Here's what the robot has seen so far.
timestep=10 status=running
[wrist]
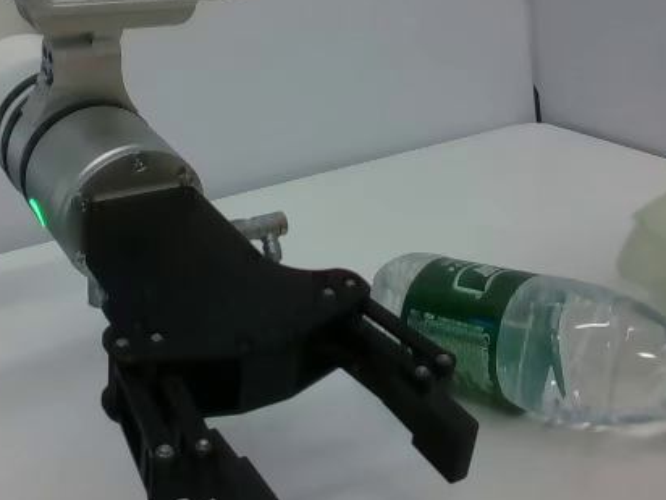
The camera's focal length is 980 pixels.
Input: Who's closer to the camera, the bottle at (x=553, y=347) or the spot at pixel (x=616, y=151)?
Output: It looks like the bottle at (x=553, y=347) is nearer.
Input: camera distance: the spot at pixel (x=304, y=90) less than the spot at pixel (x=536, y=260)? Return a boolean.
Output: false
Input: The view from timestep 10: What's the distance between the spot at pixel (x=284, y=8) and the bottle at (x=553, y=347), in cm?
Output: Looks like 50.1 centimeters.
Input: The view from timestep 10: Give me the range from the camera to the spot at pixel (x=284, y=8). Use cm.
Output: I'd estimate 82.5 centimeters.
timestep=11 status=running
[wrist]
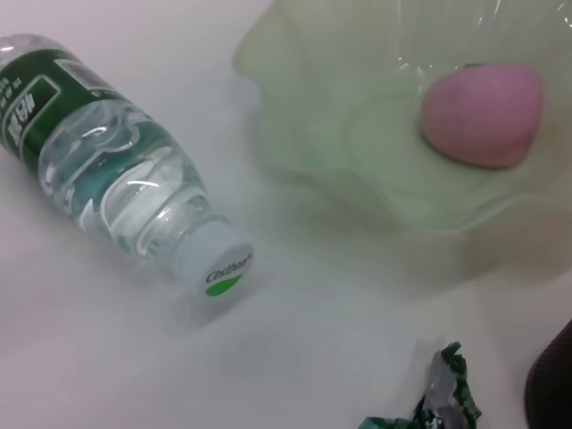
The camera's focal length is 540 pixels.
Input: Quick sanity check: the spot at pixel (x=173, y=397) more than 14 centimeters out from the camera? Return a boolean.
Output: true
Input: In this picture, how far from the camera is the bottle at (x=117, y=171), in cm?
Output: That's 23.4 centimeters.
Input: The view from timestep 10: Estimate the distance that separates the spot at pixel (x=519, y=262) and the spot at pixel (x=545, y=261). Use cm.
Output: Around 1.5 centimeters.
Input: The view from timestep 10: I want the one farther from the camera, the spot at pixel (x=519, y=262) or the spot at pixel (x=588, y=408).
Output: It would be the spot at pixel (x=519, y=262).
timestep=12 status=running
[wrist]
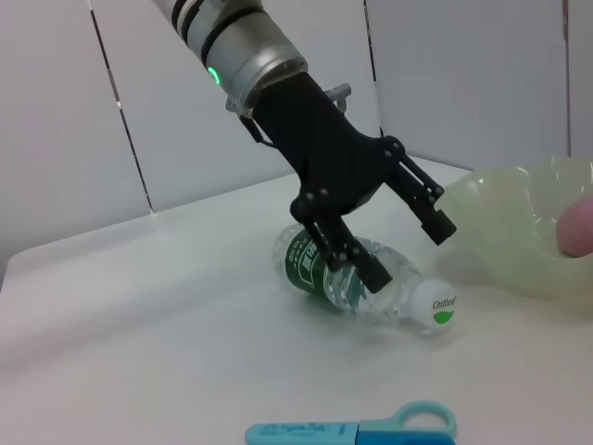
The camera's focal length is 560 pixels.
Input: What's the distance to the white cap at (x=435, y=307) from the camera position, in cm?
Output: Close to 38.5 centimeters.
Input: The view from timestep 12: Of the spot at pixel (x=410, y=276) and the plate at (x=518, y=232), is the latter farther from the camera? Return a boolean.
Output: true
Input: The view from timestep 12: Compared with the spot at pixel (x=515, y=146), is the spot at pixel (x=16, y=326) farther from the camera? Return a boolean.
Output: false
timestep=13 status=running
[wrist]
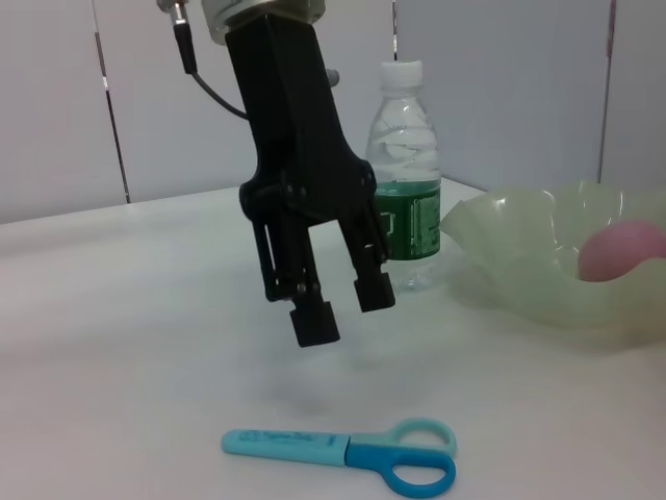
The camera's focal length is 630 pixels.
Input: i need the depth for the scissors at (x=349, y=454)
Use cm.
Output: The camera is 31.9 centimeters from the scissors at (x=349, y=454).
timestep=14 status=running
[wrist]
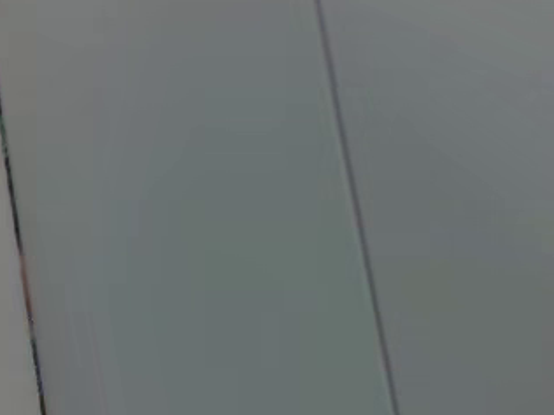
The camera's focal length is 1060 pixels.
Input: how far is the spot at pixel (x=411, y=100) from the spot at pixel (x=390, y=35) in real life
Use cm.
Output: That's roughly 3.9 centimeters.
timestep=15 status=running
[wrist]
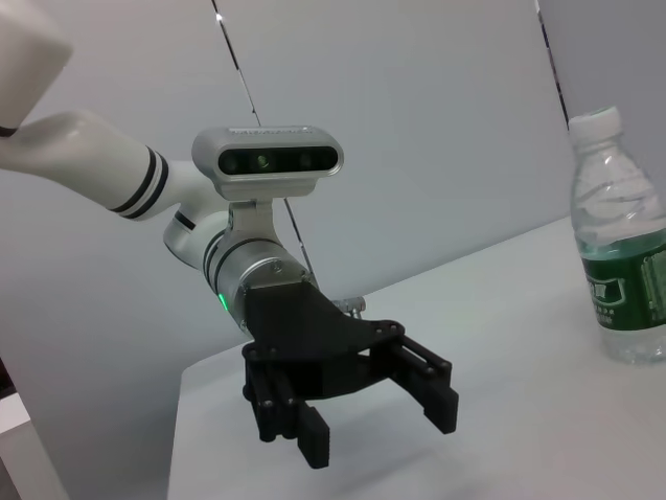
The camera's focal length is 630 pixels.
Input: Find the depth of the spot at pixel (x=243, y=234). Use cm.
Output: Roughly 44.0 centimeters from the viewpoint.
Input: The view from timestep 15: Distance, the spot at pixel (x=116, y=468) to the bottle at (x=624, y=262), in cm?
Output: My estimate is 68.1 centimeters.
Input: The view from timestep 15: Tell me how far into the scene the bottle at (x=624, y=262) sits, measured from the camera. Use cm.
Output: The camera is 42.4 centimeters from the bottle at (x=624, y=262).
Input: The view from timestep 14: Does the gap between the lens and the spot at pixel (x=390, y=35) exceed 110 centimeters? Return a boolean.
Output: false
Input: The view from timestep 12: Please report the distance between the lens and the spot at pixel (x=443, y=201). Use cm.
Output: It's about 51.6 centimeters away.
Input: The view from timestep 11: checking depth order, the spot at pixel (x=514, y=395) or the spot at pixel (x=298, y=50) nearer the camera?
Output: The spot at pixel (x=514, y=395) is in front.
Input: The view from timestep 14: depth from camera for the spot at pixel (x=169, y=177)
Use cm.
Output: It's roughly 73.9 centimeters from the lens.
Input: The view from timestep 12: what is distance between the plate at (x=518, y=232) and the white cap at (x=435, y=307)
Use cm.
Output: It comes to 19.1 centimeters.
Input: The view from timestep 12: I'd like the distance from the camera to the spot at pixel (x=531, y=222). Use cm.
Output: Maybe 54.1 centimeters.
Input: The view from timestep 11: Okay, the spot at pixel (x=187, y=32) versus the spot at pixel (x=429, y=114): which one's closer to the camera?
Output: The spot at pixel (x=429, y=114) is closest.
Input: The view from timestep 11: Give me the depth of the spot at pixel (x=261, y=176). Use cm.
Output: Somewhere near 30.7 centimeters.
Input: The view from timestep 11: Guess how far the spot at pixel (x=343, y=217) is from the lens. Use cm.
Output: It's 28.9 centimeters away.
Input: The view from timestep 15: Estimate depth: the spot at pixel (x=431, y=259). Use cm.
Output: The camera is 87.1 centimeters from the spot at pixel (x=431, y=259).
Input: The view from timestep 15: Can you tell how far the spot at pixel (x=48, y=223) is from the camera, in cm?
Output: It's 76.8 centimeters away.
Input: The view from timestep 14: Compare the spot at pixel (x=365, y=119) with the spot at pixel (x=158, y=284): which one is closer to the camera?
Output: The nearer one is the spot at pixel (x=365, y=119).
